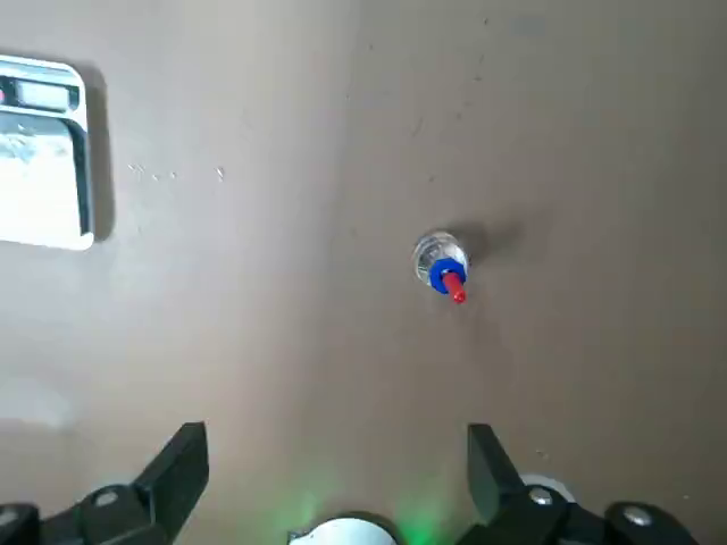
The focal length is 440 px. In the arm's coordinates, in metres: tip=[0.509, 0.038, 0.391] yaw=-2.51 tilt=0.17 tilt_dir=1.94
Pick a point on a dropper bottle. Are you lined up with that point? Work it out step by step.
Dropper bottle: at (440, 267)
Where the gripper would land: (372, 231)
Error right in the image ≈ 0.069 m
Error up in the image ≈ -0.017 m
Image right, in the arm's axes = (cos(yaw), sin(yaw)) = (cos(-2.51), sin(-2.51)) = (-0.807, -0.590)
Image up, in the arm's axes = (-sin(yaw), cos(yaw)) = (0.590, -0.807)
Move = error right × image right + error up × image up = 0.069 × (-0.807, -0.590) + (-0.017) × (0.590, -0.807) = (-0.066, -0.027) m
Target = tip + move = (0.509, 0.038) + (-0.066, -0.027) = (0.443, 0.011) m
Distance to move = √((-0.066)² + (-0.027)²) = 0.071 m
Lined up (within 0.02 m)? 0.071 ≥ 0.02, so no
